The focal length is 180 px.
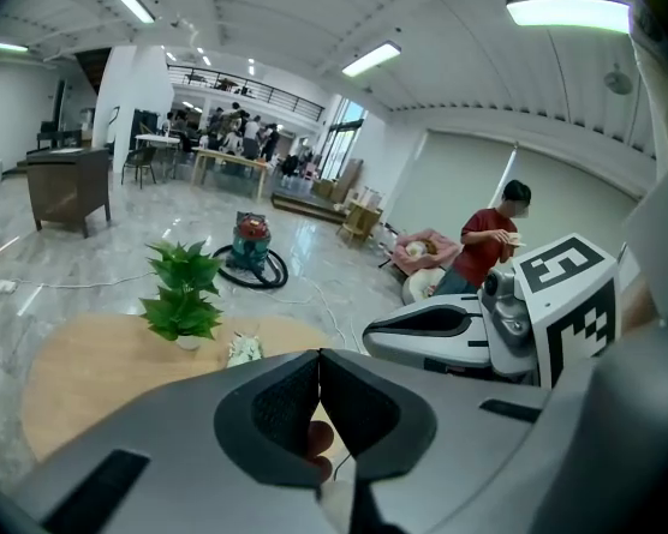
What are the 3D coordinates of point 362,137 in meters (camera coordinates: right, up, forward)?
(0.802, 3.421, 4.162)

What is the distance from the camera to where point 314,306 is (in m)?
1.523

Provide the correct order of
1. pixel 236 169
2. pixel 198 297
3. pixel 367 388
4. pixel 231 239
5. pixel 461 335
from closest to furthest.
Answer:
pixel 367 388 < pixel 461 335 < pixel 198 297 < pixel 231 239 < pixel 236 169

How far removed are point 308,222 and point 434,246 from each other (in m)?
2.136

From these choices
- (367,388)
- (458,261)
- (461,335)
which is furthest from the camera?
(458,261)

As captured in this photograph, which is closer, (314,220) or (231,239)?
(231,239)

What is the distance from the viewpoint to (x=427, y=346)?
0.122 m

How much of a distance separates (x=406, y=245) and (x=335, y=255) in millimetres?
1034

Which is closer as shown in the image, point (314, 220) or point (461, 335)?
point (461, 335)

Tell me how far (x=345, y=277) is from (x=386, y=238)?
155.3 cm

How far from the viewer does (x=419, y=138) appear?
294.3 cm

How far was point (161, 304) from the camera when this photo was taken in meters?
0.291

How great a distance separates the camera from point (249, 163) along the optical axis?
2607 millimetres

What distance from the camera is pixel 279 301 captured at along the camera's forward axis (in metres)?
1.395

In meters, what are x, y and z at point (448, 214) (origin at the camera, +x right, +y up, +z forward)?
(1.865, 0.834, 2.639)

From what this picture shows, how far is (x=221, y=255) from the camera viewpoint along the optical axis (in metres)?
1.491

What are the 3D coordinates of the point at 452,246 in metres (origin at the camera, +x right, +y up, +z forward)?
(1.728, 0.283, 2.418)

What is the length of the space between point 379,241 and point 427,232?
943 millimetres

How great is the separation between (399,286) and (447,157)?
95.16 inches

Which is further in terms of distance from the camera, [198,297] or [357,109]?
[357,109]

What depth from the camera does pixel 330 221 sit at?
3813 millimetres

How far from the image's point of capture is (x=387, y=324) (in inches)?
6.60

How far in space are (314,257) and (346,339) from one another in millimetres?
1167
